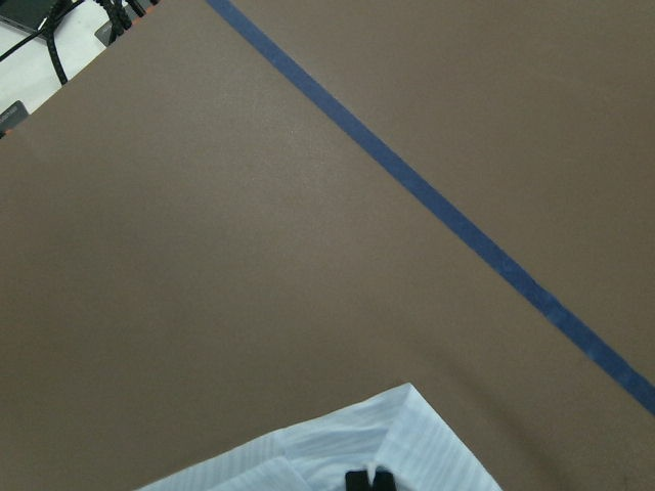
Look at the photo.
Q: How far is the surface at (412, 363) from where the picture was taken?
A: Roughly 0.222 m.
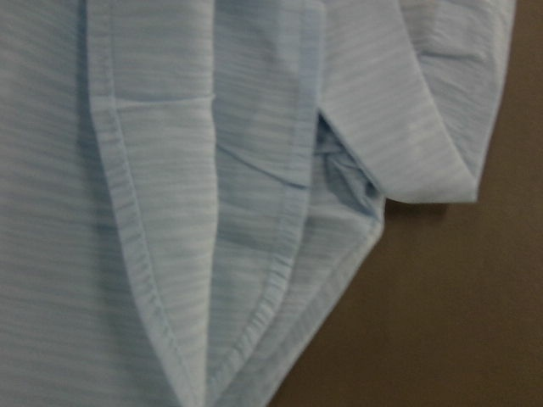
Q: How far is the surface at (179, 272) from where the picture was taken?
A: Roughly 0.141 m.
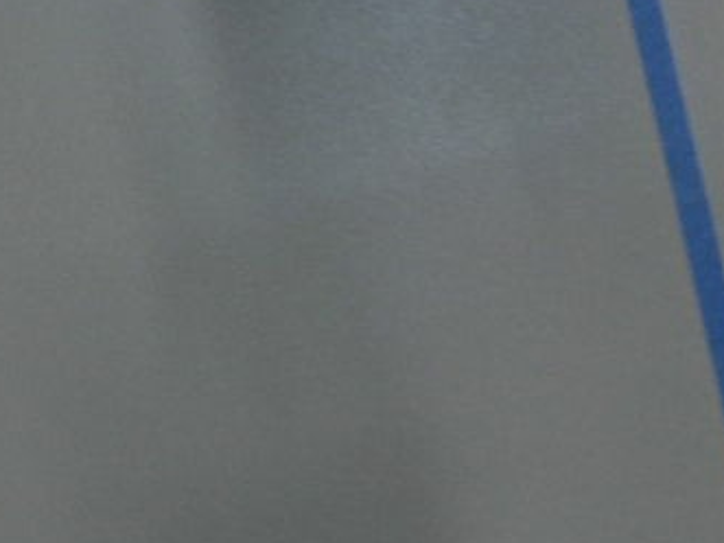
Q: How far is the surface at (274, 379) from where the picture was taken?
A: Roughly 0.325 m.
